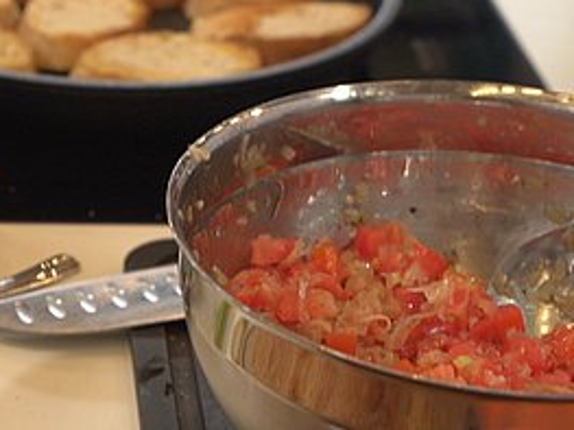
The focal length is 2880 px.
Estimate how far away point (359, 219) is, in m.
1.188
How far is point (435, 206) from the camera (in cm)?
119.4
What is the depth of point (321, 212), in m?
1.187
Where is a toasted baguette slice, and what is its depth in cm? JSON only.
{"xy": [164, 57], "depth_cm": 142.9}
